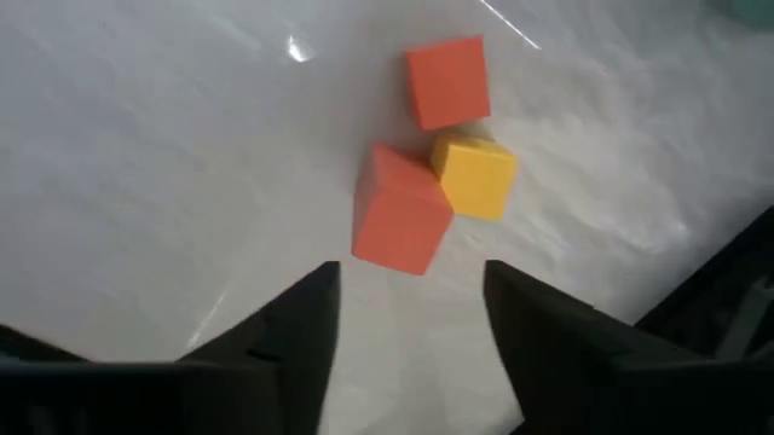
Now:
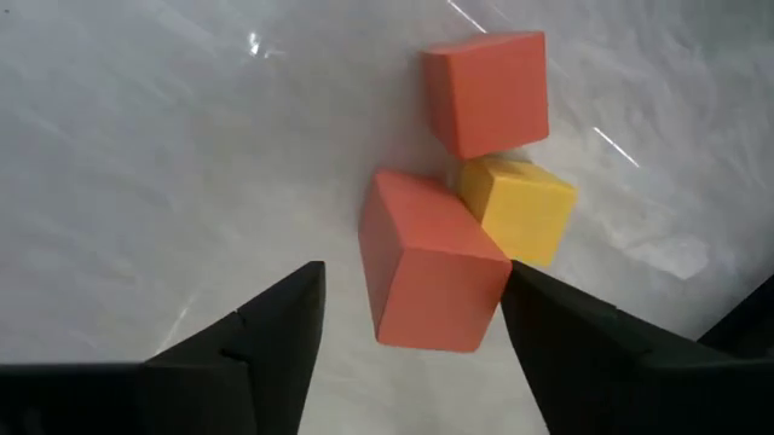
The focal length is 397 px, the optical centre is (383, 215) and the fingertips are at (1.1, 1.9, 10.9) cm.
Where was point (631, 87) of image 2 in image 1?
[572, 78]
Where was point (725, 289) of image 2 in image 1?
[677, 261]
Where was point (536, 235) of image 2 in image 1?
[485, 193]
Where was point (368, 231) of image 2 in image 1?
[360, 191]
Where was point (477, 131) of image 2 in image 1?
[433, 111]
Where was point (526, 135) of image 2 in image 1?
[472, 114]
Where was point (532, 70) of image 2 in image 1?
[476, 63]
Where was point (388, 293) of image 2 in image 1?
[364, 223]
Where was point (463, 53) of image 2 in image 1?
[424, 52]
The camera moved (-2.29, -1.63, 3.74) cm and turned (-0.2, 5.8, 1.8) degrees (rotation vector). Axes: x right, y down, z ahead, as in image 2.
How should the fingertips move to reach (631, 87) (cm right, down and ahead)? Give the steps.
Same point in image 1: (572, 78)
Lens distortion: small
Corrected for the turn = (572, 78) rotated by (0.2, -5.8, -1.8) degrees = (521, 77)
Shift in x = 521 - 631 = -110 px
Pixels from centre = 521 - 383 = 138 px
Depth = (focal length * move right - pixels from centre * move ahead) / shift = (397 * (-2.29) - 138 * 3.74) / (-110) = (-909.13 - 516.12) / (-110) = -1425.25 / (-110) = 13.0 cm
Right of the camera = (x - centre x) * depth / focal length = (631 - 383) * 13.0 / 397 = 8.1 cm
Down from the camera = (y - centre y) * depth / focal length = (87 - 215) * 13.0 / 397 = -4.2 cm
Offset = (right, down, depth) - fingertips = (8.1, -4.2, 13.0) - (1.1, 1.9, 10.9) = (7.0, -6.1, 2.1) cm
Would closing now pinch that exact spot? no
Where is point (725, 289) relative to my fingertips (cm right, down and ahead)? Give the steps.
Same point in image 1: (677, 261)
Lens distortion: small
Corrected for the turn = (677, 261) rotated by (0.2, -5.8, -1.8) degrees = (620, 249)
Shift in x = 620 - 725 = -105 px
Pixels from centre = 620 - 383 = 237 px
Depth = (focal length * move right - pixels from centre * move ahead) / shift = (397 * (-2.29) - 237 * 3.74) / (-105) = (-909.13 - 886.38) / (-105) = -1795.51 / (-105) = 17.1 cm
Right of the camera: about 14.9 cm
Down from the camera: about 3.3 cm
Offset = (right, down, depth) - fingertips = (14.9, 3.3, 17.1) - (1.1, 1.9, 10.9) = (13.8, 1.4, 6.2) cm
Would closing now pinch that exact spot? no
